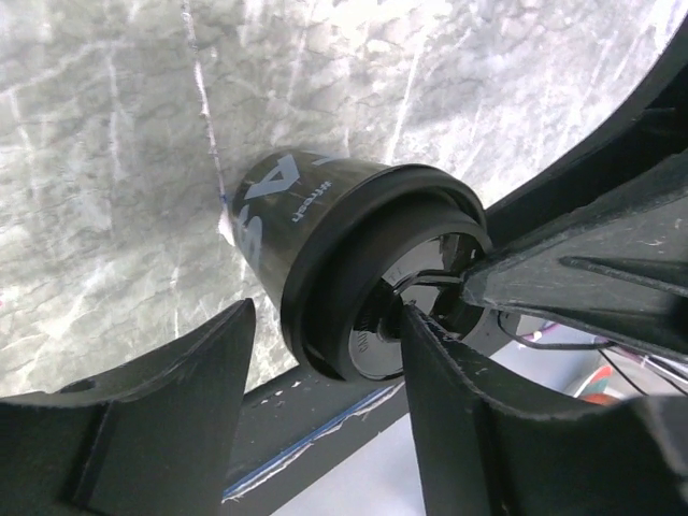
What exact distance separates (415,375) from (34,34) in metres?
0.17

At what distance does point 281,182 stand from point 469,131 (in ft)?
0.59

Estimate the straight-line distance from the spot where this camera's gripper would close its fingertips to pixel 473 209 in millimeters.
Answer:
65

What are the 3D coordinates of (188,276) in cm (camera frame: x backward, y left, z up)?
(-21.1, 7.7, -0.8)

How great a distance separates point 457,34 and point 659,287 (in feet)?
0.65

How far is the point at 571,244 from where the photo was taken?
5.22 inches

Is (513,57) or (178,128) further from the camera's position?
(513,57)

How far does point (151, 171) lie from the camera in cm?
18.0

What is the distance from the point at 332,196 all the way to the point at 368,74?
117 mm

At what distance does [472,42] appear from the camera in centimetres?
26.7

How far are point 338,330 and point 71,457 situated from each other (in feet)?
0.28

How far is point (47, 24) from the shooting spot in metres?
0.14

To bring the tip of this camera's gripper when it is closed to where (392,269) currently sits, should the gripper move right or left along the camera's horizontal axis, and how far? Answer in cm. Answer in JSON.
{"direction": "right", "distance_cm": 2.1}

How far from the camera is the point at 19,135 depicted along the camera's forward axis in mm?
148

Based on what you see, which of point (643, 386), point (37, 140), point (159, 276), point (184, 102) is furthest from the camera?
point (643, 386)

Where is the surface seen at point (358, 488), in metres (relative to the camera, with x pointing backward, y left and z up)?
(-0.407, -0.015, -0.222)

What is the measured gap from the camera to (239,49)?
0.598 ft

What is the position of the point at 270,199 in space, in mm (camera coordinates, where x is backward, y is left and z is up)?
(-175, 30, 25)

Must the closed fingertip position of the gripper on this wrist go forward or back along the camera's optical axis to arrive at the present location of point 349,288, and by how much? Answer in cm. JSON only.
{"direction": "back", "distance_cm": 2.0}

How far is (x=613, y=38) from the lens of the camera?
1.223 ft

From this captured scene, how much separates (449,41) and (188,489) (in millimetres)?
266

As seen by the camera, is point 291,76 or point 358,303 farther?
point 291,76

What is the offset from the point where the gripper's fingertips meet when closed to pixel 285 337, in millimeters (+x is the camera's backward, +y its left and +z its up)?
(5, 14, -8)

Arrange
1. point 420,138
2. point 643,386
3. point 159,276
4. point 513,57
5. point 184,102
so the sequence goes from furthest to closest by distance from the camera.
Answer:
point 643,386 → point 513,57 → point 420,138 → point 159,276 → point 184,102

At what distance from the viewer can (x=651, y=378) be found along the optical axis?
69.3cm

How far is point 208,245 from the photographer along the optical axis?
8.30 inches

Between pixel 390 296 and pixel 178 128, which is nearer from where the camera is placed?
pixel 390 296
